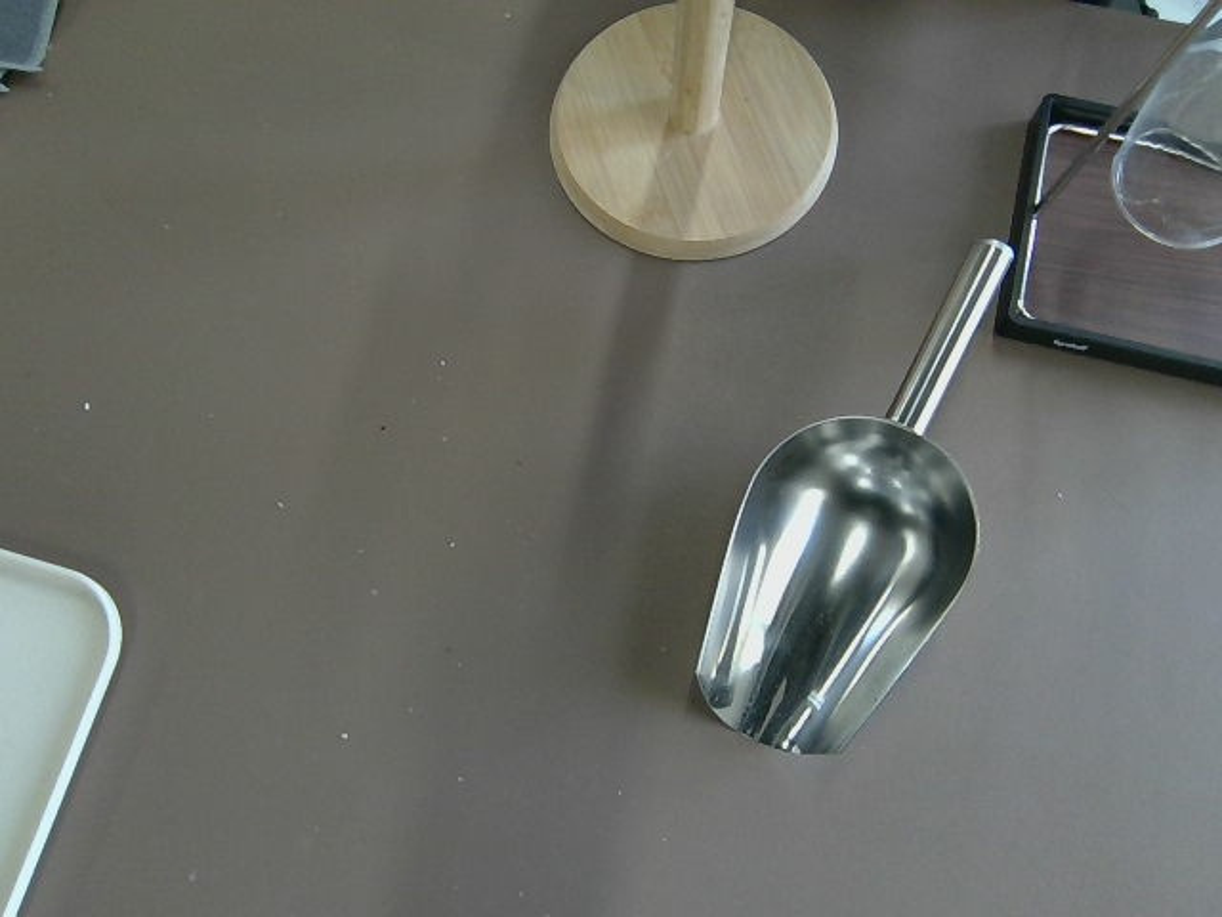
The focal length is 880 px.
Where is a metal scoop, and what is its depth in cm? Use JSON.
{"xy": [850, 553], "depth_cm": 38.3}
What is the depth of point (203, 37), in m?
0.496
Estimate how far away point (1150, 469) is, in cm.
41.5
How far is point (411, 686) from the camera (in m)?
0.397
